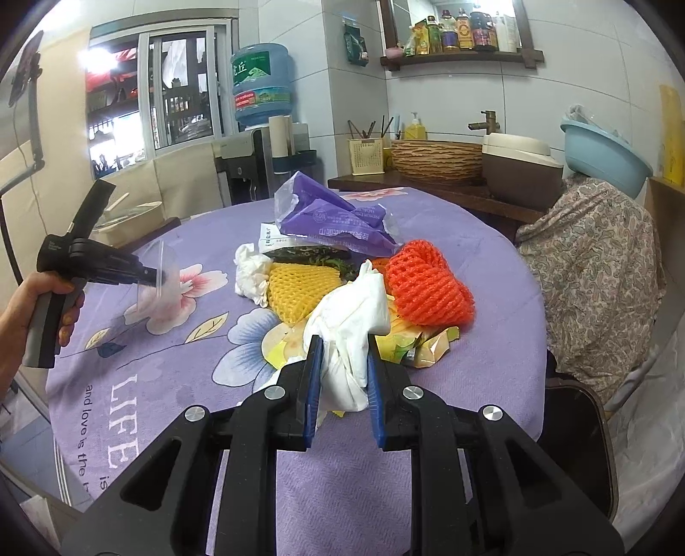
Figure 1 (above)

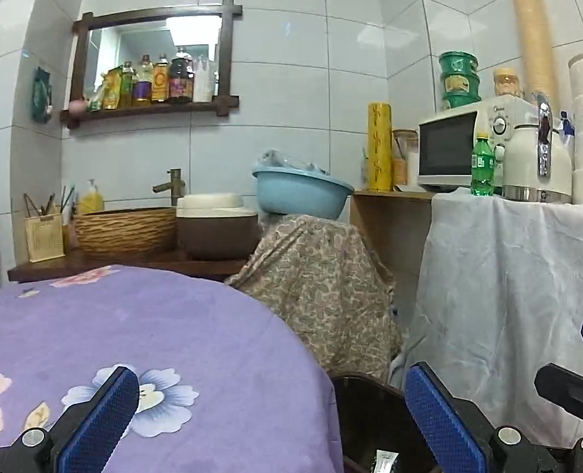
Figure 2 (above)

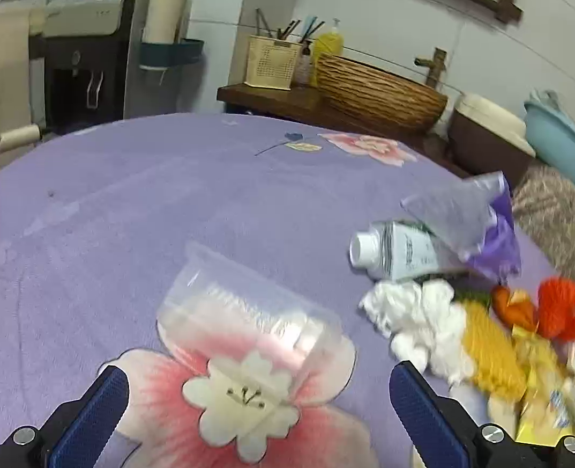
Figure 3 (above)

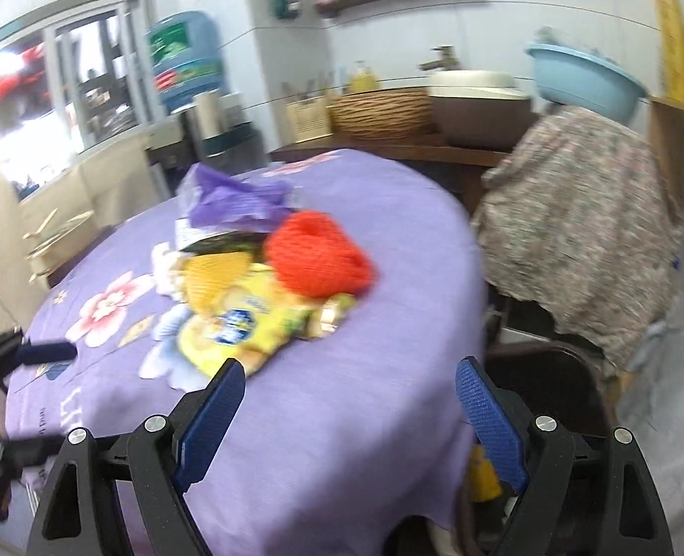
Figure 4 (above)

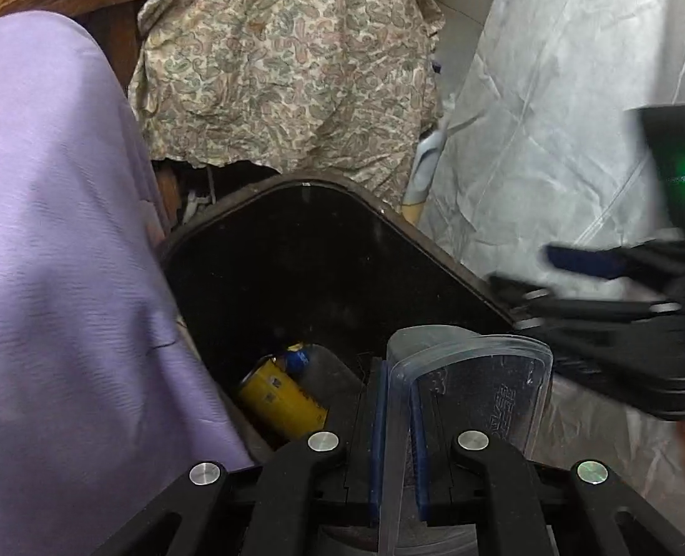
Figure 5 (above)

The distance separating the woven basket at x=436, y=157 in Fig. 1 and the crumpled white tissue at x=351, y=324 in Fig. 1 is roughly 0.764 m.
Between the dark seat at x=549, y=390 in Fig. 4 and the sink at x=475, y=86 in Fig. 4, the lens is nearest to the dark seat.
